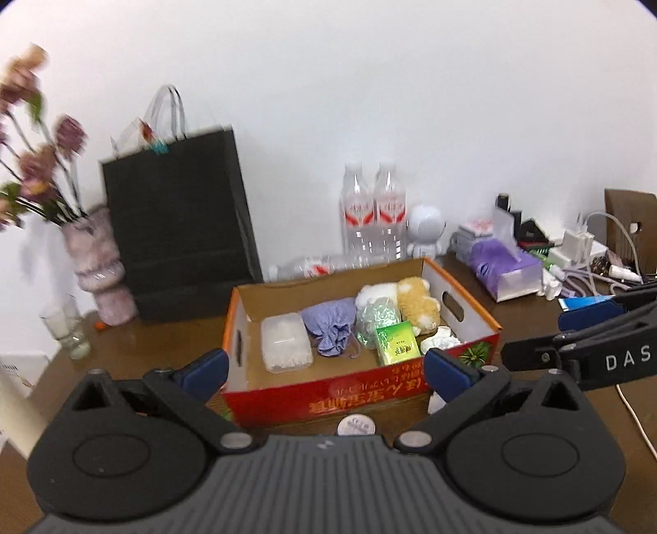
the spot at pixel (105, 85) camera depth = 41.3 cm.
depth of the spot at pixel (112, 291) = 51.2 cm.
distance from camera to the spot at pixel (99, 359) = 44.0 cm.
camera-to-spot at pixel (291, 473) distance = 5.0 cm.
